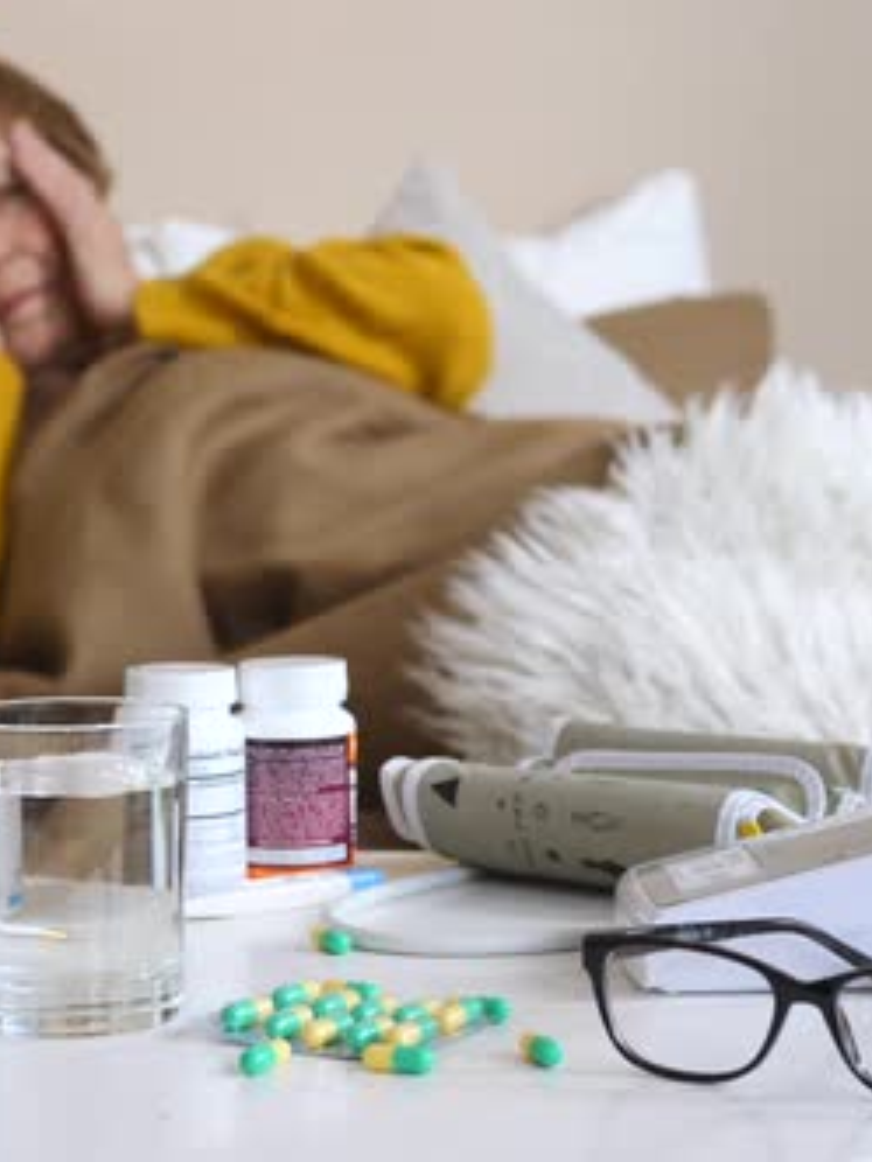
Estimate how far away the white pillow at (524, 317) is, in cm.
168.1
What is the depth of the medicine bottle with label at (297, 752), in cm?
83.3
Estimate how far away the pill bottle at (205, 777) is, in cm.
80.2
